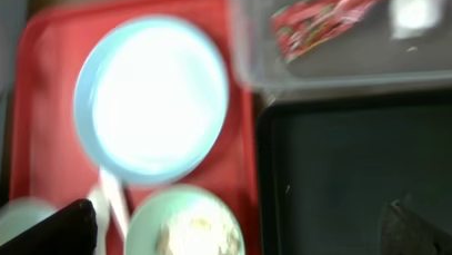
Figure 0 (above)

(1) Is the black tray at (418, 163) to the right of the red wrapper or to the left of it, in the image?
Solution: right
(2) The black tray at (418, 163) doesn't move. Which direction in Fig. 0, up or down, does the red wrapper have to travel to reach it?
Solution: down
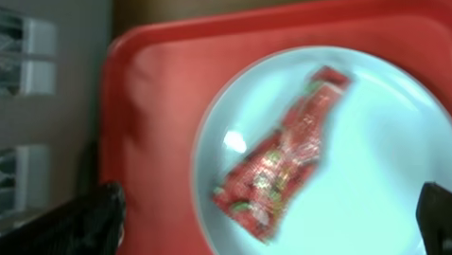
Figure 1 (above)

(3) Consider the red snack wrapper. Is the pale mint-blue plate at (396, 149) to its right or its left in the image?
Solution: right
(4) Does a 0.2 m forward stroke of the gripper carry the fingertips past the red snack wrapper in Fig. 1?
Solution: yep
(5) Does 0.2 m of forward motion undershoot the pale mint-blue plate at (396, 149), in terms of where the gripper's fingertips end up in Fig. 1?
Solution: nope
